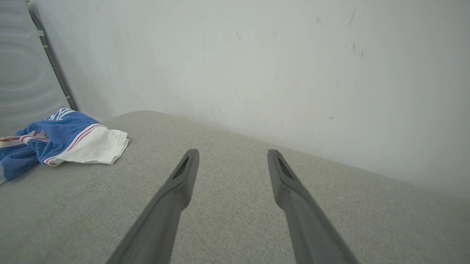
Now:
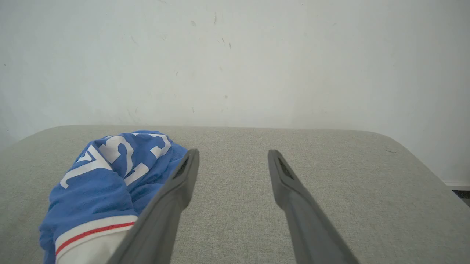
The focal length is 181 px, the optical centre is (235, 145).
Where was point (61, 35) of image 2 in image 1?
[169, 23]
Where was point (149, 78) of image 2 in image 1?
[243, 80]
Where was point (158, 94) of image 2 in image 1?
[247, 98]
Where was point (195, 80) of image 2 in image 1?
[296, 90]
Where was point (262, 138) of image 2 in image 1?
[392, 199]
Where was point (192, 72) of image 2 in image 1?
[296, 81]
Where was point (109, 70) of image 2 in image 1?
[205, 65]
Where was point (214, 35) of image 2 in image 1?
[343, 38]
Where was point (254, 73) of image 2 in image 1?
[385, 97]
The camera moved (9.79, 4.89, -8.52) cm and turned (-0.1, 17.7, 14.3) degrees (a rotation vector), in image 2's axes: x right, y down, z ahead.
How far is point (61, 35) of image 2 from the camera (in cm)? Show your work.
Same point in image 1: (169, 23)
Lens distortion: too large to triangulate
Depth ≈ 56.7 cm
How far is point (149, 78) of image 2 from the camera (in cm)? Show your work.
Same point in image 1: (243, 80)
Lens distortion: small
Corrected for the turn = (243, 80) rotated by (0.1, -17.7, -14.3) degrees = (169, 84)
Parallax in x = 169 - 149 = 20 px
Pixels from centre = 169 - 235 = -66 px
Depth = (focal length × move right - pixels from centre × move ahead) / parallax = (181 × 9.79 - (-66) × (-8.52)) / 20 = (1771.99 - 562.32) / 20 = 1209.67 / 20 = 60.5 cm
